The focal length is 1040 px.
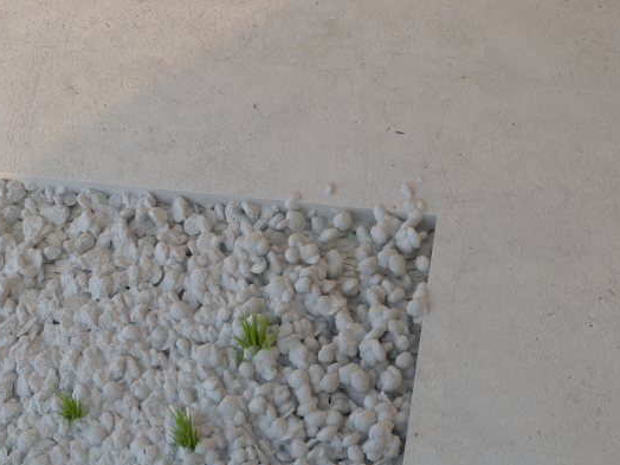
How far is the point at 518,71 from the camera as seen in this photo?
2.42m

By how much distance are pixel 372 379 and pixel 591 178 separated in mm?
660

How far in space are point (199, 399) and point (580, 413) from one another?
28.1 inches

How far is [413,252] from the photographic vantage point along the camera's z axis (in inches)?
86.5

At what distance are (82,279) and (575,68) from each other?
1211mm

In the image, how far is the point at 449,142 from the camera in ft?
7.56

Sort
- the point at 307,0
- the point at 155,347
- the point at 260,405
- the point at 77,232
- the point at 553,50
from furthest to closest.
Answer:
the point at 307,0 > the point at 553,50 > the point at 77,232 > the point at 155,347 > the point at 260,405

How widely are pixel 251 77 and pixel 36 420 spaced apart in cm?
95

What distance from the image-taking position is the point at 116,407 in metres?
1.99

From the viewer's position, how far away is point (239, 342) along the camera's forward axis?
200 centimetres

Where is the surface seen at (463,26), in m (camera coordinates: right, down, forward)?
(0.37, -0.50, 2.52)

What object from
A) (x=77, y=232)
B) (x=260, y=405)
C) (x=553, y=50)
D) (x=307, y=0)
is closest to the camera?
(x=260, y=405)

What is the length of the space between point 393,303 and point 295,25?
2.75 ft

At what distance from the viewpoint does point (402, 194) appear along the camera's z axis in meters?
2.23

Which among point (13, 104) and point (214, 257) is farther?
point (13, 104)

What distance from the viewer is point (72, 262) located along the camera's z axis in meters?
2.21

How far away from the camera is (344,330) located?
6.62 ft

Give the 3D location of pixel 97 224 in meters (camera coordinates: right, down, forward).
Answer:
(-0.46, -0.02, 2.28)

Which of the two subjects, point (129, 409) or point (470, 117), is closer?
point (129, 409)

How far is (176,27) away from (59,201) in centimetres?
57

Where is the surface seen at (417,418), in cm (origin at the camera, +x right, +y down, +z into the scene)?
(20, 34, 191)

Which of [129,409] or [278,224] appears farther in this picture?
[278,224]

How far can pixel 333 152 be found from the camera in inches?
91.0
